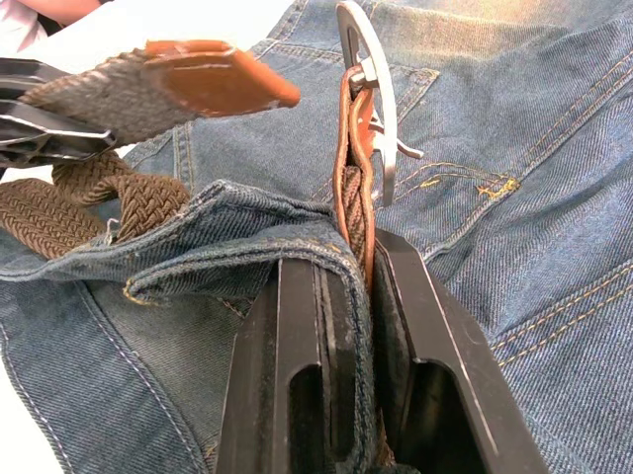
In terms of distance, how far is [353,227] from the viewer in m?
0.077

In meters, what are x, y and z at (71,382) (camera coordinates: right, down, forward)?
(-0.099, 0.061, 0.157)

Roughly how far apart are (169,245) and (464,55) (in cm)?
25.2

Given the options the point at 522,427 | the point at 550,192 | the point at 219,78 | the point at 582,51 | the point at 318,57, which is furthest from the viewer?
the point at 318,57

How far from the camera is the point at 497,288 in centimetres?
13.9

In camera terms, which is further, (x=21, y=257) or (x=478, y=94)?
(x=478, y=94)

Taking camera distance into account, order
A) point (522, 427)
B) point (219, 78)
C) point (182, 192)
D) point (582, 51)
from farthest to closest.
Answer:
point (582, 51), point (182, 192), point (219, 78), point (522, 427)

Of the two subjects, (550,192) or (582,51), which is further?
(582,51)

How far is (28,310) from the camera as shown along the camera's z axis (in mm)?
181

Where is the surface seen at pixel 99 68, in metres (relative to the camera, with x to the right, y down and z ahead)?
(-0.066, -0.050, 0.118)

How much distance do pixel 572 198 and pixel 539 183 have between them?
0.050 ft

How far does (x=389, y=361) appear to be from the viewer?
6.4 cm

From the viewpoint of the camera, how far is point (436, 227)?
167 mm

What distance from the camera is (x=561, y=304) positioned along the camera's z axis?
13.4 cm

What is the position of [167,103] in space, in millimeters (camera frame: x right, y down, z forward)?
(-48, -42, 126)

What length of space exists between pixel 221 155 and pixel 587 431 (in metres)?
0.220

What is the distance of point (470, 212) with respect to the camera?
169 mm

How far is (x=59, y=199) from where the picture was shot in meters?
0.167

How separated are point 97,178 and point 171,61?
79mm

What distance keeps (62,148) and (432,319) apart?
0.479 feet

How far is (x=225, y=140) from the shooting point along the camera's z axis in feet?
0.835

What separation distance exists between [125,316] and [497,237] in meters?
0.161

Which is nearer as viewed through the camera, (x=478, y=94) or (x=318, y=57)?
(x=478, y=94)
